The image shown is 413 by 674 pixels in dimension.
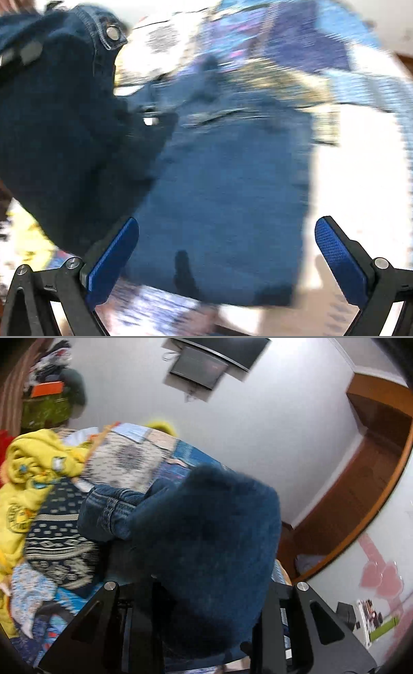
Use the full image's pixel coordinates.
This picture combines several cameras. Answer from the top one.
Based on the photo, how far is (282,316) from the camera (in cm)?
12.3

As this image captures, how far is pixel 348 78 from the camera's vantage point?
0.907 feet

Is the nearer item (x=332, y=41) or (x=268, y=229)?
(x=268, y=229)

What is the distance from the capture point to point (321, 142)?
202 mm

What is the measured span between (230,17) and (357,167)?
0.48 metres

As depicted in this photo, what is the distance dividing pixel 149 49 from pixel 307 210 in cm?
55.1

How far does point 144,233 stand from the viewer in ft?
0.64

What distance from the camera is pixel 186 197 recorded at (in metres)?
0.21

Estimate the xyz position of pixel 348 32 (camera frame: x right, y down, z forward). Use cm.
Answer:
(35.1, -34.3, 35.1)

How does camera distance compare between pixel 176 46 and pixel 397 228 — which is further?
pixel 176 46

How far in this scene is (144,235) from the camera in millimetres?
192

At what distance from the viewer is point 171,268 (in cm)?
16.9

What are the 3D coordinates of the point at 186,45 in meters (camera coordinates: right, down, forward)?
(-0.057, -0.323, 0.486)

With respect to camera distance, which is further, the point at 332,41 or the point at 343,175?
the point at 332,41

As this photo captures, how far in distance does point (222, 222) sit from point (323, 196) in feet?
0.32

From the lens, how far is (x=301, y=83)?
282 mm

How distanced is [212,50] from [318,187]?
1.257 feet
